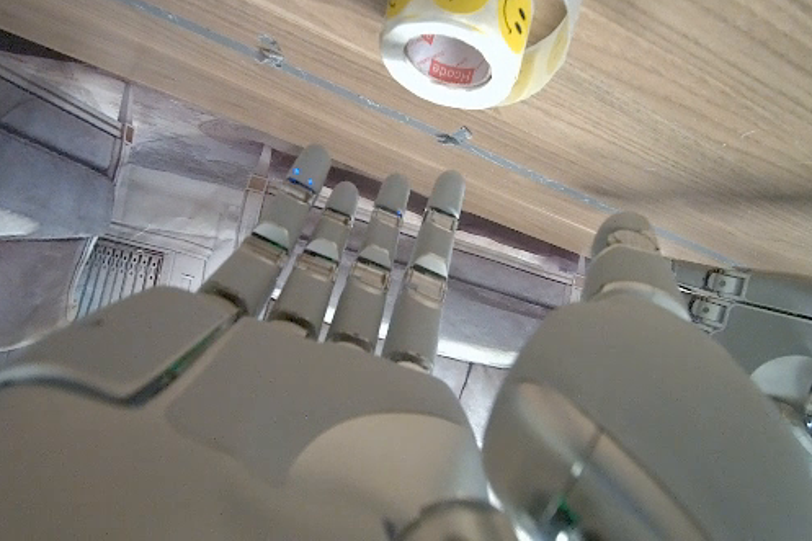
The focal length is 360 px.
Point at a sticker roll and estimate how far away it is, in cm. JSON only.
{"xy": [477, 26], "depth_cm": 14.0}
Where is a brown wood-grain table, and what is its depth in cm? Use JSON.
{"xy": [714, 116], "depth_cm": 19.7}
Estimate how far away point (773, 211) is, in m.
0.284
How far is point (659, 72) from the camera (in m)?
0.179
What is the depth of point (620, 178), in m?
0.312
